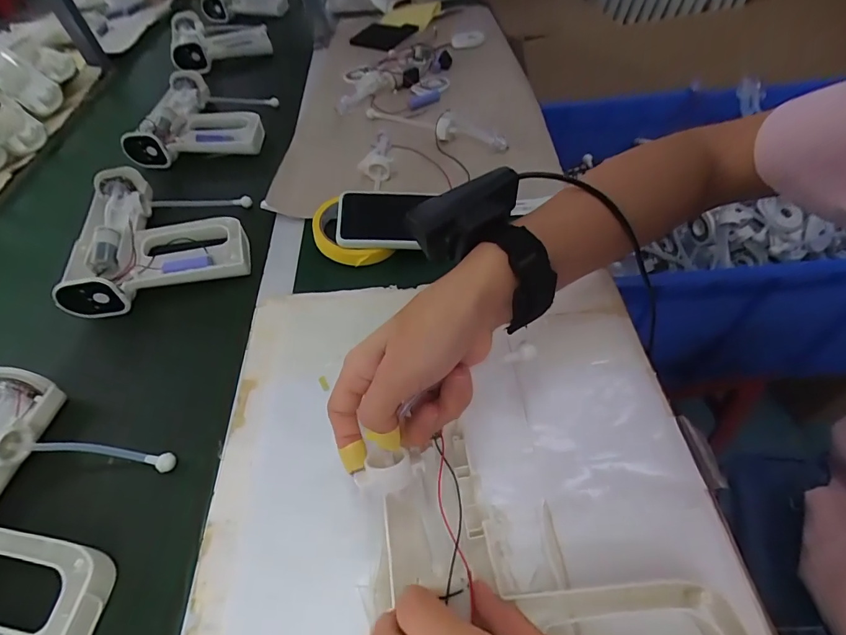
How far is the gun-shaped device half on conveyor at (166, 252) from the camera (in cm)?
51.4
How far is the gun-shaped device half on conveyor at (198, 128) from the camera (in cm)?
71.6
